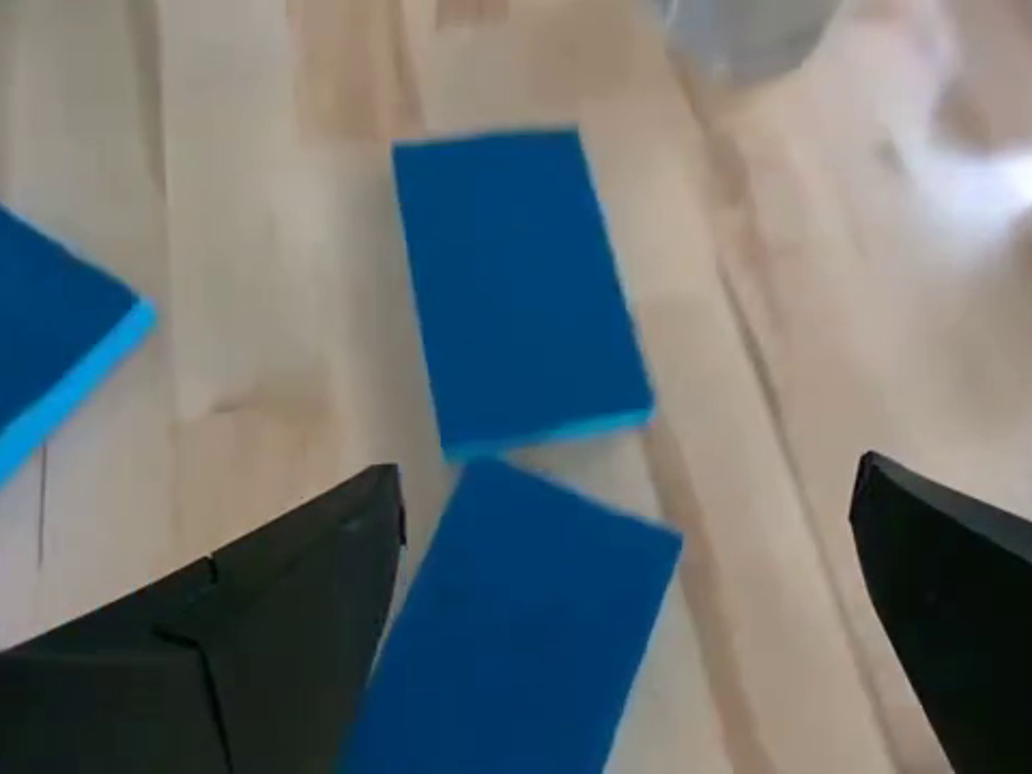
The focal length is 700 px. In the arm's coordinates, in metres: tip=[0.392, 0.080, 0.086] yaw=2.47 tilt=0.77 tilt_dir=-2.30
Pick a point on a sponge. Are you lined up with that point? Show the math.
Sponge: at (517, 633)
Going straight down, the gripper lands at: (597, 576)
Gap right in the picture ≈ -0.020 m
Gap up in the picture ≈ -0.015 m
Picture right, in the arm's axes = (cos(yaw), sin(yaw)) = (cos(2.47), sin(2.47)) = (-0.783, 0.622)
Picture up, in the arm's axes = (-sin(yaw), cos(yaw)) = (-0.622, -0.783)
Move = gap right * picture right + gap up * picture up = -0.020 * (-0.783, 0.622) + (-0.015) * (-0.622, -0.783) = (0.025, -0.001) m
Target = tip + move = (0.392, 0.080) + (0.025, -0.001) = (0.417, 0.079) m
Distance to move = sqrt(0.025^2 + (-0.001)^2) = 0.025 m
Lined up (within 0.02 m)? 0.025 >= 0.02, so no
